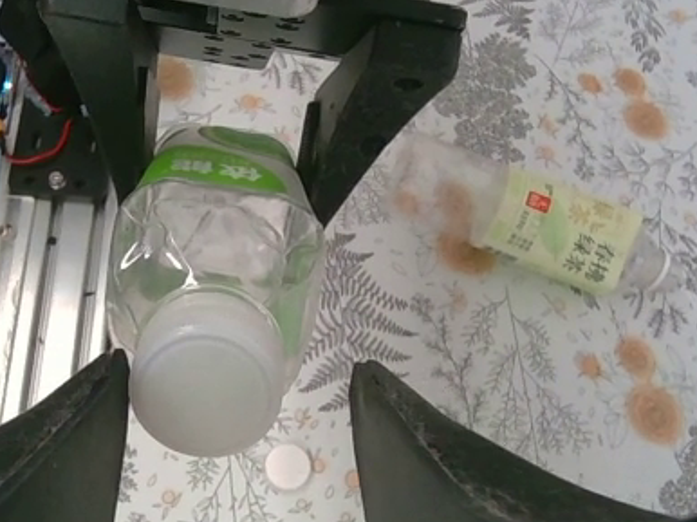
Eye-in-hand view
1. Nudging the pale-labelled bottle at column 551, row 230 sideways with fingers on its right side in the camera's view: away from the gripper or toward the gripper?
toward the gripper
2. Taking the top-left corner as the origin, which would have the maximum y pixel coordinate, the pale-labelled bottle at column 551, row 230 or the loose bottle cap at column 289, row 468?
the loose bottle cap
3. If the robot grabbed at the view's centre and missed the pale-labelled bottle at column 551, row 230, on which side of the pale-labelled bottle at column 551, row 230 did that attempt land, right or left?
left
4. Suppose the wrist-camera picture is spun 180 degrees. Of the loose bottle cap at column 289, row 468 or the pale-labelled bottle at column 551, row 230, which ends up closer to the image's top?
the loose bottle cap
